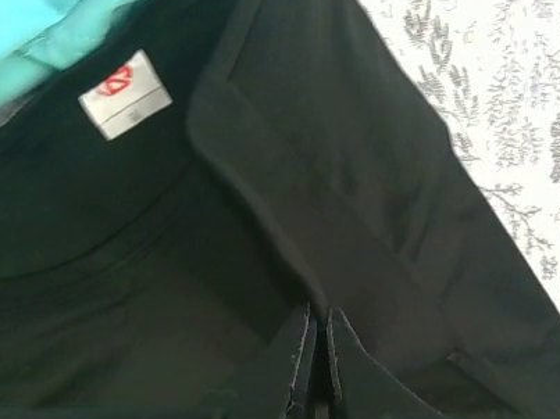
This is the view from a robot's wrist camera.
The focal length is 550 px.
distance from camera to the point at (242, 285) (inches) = 10
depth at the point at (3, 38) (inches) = 8
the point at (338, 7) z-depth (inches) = 10
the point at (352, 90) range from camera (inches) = 11
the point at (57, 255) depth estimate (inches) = 9
